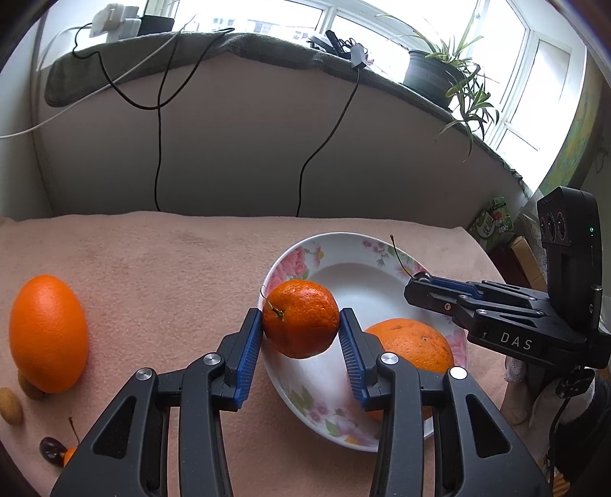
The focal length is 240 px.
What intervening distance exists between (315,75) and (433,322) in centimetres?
33.8

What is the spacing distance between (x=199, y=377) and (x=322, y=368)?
0.099m

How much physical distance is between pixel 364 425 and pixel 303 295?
0.091 meters

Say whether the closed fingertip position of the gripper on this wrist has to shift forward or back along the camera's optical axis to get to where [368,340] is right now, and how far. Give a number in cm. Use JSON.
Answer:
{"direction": "back", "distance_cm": 3.9}

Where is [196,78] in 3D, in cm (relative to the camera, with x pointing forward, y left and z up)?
(21.7, 13.5, 22.6)

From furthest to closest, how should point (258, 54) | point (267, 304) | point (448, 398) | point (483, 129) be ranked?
point (483, 129), point (258, 54), point (267, 304), point (448, 398)

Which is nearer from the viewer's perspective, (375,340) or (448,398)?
(448,398)

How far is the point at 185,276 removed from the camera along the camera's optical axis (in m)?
0.171

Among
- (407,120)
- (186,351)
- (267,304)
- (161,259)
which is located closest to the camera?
(267,304)

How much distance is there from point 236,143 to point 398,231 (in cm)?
26.2

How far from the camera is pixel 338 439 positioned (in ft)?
0.307

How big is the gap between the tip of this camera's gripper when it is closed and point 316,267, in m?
0.065

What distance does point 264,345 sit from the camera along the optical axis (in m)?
0.119

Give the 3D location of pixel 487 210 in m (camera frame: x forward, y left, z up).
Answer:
(0.623, -0.654, 0.153)

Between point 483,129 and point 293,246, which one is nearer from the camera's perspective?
point 293,246

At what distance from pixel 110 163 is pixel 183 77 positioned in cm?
17.2

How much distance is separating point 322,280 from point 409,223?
0.219 metres

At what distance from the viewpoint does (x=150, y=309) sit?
5.60 inches

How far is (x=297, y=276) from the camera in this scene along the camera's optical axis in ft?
0.573

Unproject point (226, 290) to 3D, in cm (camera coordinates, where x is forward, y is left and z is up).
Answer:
(17.5, 5.8, -2.8)

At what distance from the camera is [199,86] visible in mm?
226

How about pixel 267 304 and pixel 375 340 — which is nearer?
pixel 375 340

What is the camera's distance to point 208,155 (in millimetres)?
302

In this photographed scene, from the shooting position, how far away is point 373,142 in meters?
0.366

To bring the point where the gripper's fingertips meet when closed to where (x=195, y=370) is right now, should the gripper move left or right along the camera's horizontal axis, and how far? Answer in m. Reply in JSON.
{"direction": "left", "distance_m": 0.037}

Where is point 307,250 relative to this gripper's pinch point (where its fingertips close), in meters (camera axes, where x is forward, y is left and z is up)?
(0.056, -0.005, 0.038)

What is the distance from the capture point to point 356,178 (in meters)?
0.414
